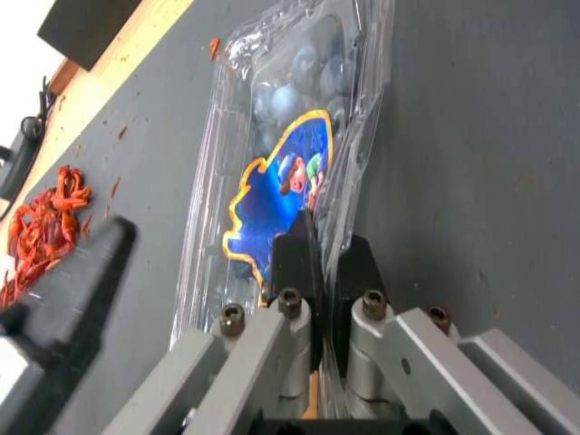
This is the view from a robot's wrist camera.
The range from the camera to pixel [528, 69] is 10.8 cm.
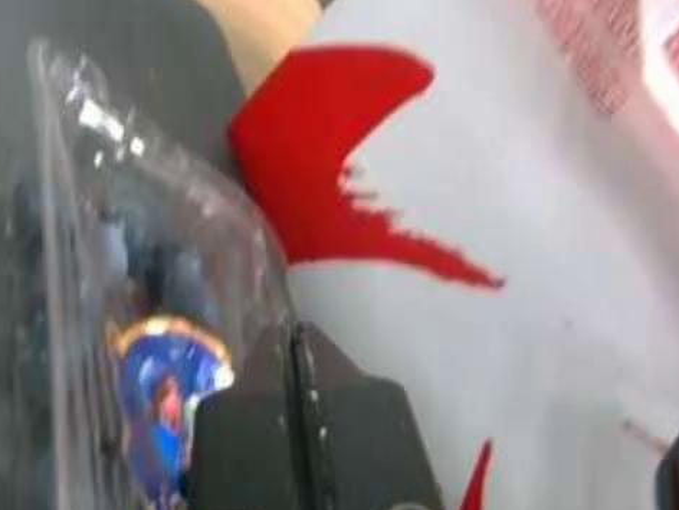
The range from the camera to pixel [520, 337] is 27.1 cm.
